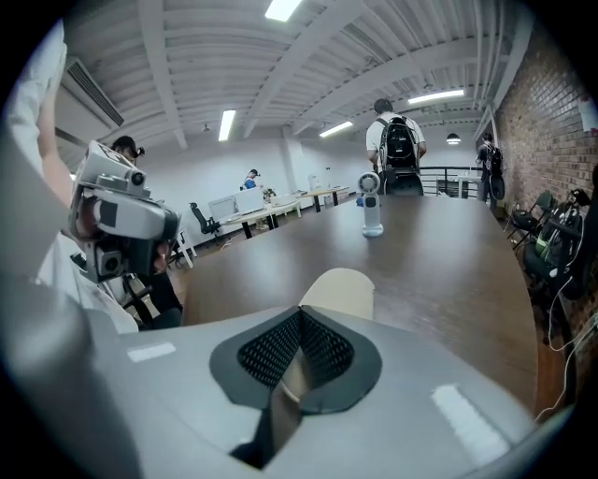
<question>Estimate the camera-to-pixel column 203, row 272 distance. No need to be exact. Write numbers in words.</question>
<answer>Thirty-nine centimetres</answer>
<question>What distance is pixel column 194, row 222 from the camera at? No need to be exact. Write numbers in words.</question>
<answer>Three hundred forty-three centimetres</answer>
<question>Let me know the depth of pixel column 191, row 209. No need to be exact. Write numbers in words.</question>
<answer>Three hundred twenty-seven centimetres</answer>
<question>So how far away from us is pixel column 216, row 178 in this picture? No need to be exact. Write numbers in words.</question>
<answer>Three hundred forty-six centimetres</answer>
